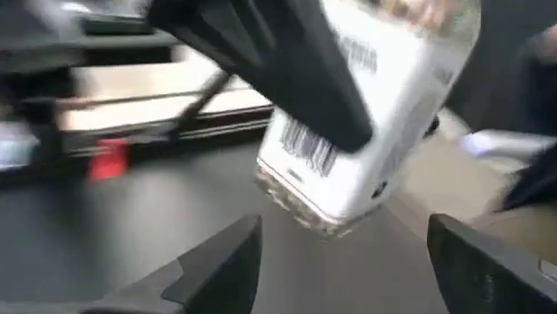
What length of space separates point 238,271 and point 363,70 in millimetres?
64

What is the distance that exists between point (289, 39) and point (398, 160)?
0.051 m

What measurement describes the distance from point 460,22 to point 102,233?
37.7cm

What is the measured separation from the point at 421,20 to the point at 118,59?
773 mm

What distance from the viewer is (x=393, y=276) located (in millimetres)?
348

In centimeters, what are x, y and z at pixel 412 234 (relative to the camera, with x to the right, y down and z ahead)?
(15.4, 8.9, 40.2)

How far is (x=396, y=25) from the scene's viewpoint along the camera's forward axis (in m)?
0.095

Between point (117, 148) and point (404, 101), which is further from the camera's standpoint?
point (117, 148)

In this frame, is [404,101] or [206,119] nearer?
[404,101]

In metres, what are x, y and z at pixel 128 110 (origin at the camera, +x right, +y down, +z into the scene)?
(-0.227, -0.070, 0.576)

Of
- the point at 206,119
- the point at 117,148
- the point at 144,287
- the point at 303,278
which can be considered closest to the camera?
the point at 144,287

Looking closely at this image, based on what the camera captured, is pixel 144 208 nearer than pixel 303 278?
No

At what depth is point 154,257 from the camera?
1.160 feet

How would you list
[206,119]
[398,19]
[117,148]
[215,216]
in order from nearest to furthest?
1. [398,19]
2. [215,216]
3. [117,148]
4. [206,119]

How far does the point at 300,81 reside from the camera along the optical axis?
10.5 cm

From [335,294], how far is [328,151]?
25.3 cm

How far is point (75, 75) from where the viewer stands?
1.452 feet

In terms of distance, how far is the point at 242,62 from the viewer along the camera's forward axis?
115 millimetres

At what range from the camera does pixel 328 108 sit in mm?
103

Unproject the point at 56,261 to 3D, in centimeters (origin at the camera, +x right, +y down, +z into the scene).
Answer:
(-19.9, 9.5, 34.3)

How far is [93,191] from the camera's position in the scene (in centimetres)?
43.0

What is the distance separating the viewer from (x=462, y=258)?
8.1cm

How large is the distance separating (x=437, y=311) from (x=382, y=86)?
11.52 inches
